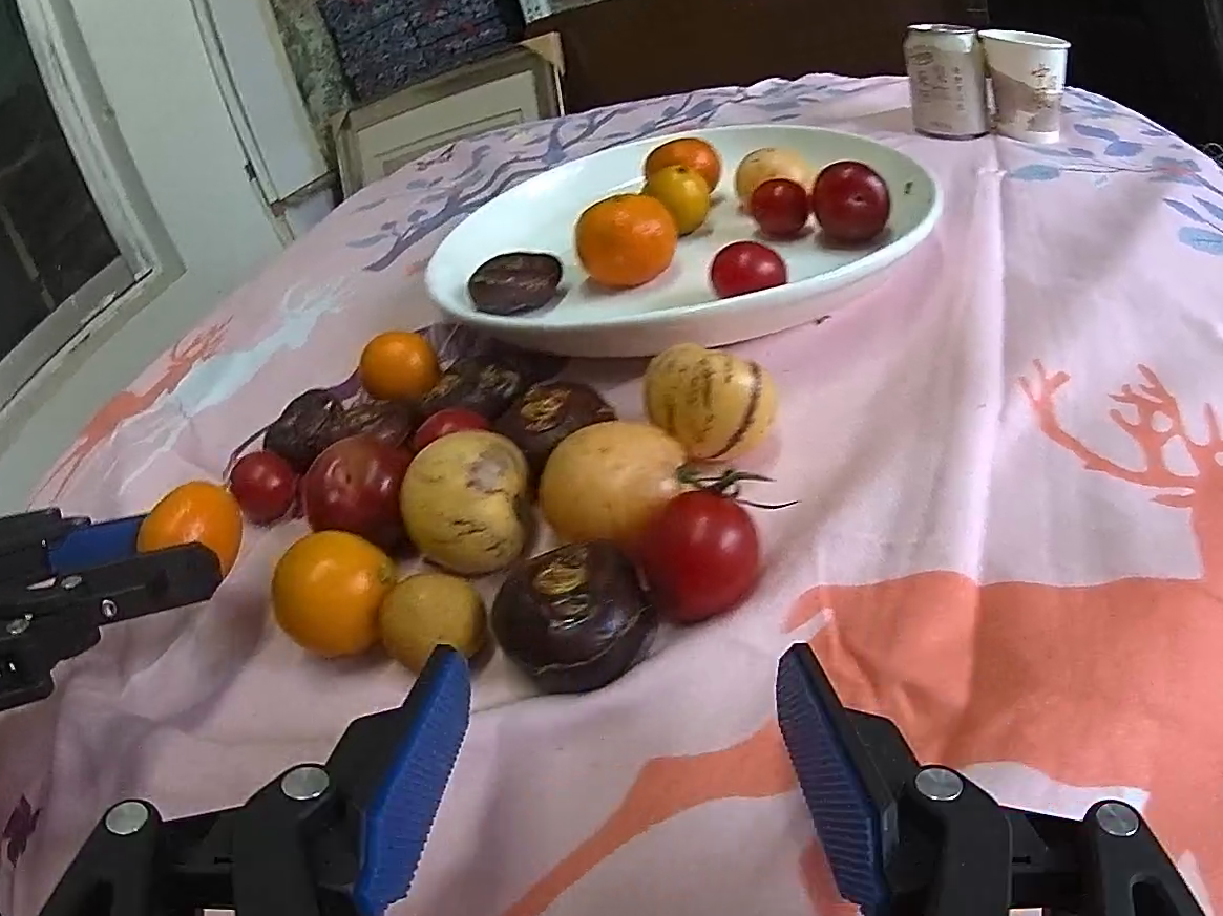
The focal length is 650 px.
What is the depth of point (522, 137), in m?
0.650
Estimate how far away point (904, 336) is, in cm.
22.7
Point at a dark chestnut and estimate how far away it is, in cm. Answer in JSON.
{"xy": [569, 616], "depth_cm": 14.8}
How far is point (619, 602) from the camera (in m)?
0.151
